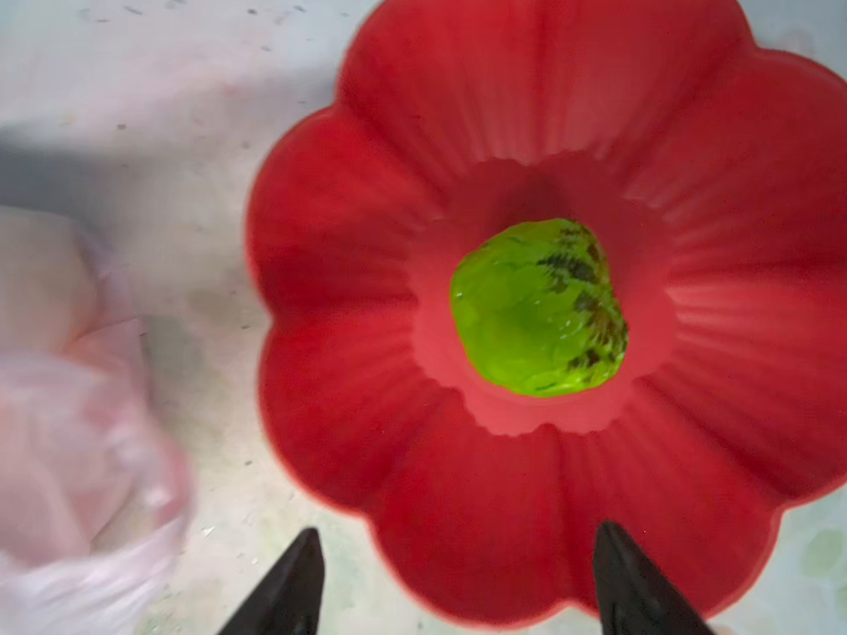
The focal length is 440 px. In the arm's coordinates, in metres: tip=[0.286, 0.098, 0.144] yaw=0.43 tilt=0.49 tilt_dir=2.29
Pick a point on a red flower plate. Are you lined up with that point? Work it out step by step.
Red flower plate: pixel (583, 95)
Spot straight below the gripper: (487, 400)
Error right in the picture ≈ 0.046 m
Error up in the picture ≈ 0.137 m
Picture right, in the arm's axes = (cos(yaw), sin(yaw)) = (cos(0.43), sin(0.43)) = (0.909, 0.417)
Picture up, in the arm's axes = (-sin(yaw), cos(yaw)) = (-0.417, 0.909)
Move = error right × picture right + error up × picture up = 0.046 × (0.909, 0.417) + 0.137 × (-0.417, 0.909) = (-0.015, 0.144) m
Goal = tip + move = (0.286, 0.098) + (-0.015, 0.144) = (0.271, 0.242) m
Length of the move = √((-0.015)² + 0.144²) = 0.145 m
Lined up (within 0.02 m)? 0.145 ≥ 0.02, so no
